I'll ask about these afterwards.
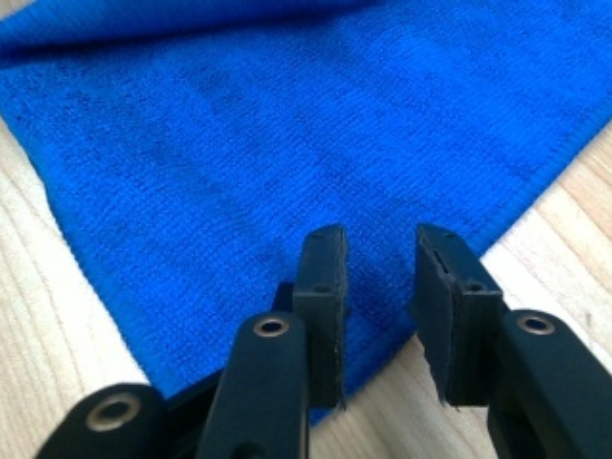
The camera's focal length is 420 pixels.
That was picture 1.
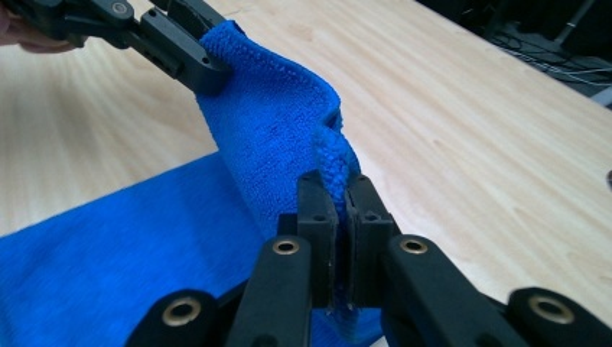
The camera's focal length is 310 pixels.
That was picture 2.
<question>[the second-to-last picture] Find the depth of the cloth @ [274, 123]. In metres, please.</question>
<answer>0.118m</answer>
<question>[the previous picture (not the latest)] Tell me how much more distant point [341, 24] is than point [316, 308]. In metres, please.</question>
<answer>0.077m</answer>
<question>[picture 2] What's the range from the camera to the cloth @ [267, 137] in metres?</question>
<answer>0.120m</answer>
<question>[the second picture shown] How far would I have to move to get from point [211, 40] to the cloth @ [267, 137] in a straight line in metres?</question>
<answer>0.056m</answer>
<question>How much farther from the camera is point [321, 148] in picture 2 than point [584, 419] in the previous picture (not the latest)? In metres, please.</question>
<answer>0.053m</answer>
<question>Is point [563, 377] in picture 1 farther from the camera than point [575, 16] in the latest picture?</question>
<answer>no</answer>
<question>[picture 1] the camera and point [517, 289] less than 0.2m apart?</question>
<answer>yes</answer>
